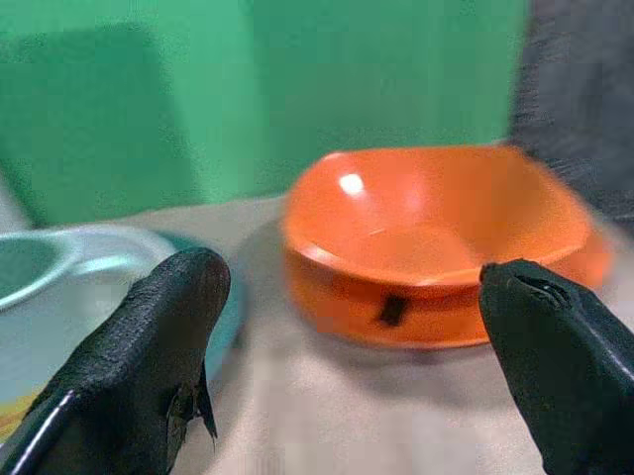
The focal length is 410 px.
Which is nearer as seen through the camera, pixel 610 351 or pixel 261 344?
pixel 610 351

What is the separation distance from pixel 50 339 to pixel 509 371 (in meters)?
0.173

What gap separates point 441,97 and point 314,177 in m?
0.165

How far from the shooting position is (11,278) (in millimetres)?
192

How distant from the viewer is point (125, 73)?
0.347 meters

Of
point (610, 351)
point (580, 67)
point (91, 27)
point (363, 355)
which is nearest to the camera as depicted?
point (610, 351)

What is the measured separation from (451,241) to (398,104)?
157mm

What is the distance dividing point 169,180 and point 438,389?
1.030ft

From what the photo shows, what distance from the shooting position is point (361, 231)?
0.309 m

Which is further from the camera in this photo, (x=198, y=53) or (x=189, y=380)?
(x=198, y=53)

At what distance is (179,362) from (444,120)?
0.378 metres

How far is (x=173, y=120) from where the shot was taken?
370 millimetres

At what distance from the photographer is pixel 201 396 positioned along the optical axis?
87 millimetres

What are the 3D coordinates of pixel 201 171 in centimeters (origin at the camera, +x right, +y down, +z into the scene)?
(-11.6, -6.5, 39.6)

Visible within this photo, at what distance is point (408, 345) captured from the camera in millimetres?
217

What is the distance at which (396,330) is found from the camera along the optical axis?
9.04 inches

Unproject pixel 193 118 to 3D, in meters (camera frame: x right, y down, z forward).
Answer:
(-0.116, -0.110, 0.371)

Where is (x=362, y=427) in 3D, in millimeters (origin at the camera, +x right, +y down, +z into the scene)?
(20, 90, 191)

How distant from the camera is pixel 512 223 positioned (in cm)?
26.3

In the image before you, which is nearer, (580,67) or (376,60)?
(376,60)

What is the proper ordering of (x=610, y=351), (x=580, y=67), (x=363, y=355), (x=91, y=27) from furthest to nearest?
(x=580, y=67) > (x=91, y=27) > (x=363, y=355) > (x=610, y=351)

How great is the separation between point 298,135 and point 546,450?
34.7 centimetres

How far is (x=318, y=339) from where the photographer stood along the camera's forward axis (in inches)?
9.45
